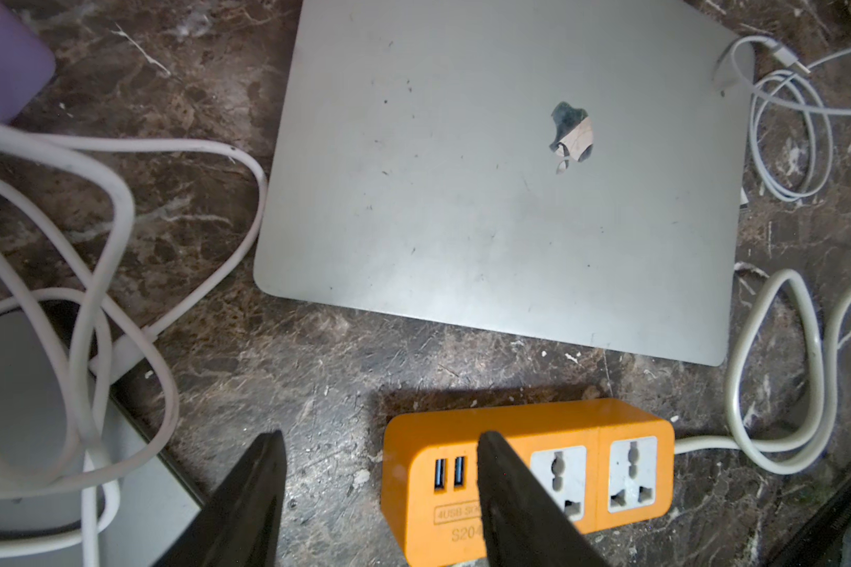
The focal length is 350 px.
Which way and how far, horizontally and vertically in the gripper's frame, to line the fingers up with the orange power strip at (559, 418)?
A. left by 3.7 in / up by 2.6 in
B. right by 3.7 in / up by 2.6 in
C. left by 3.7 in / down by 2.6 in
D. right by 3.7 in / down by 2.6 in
D
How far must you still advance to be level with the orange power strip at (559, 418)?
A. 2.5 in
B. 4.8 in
A
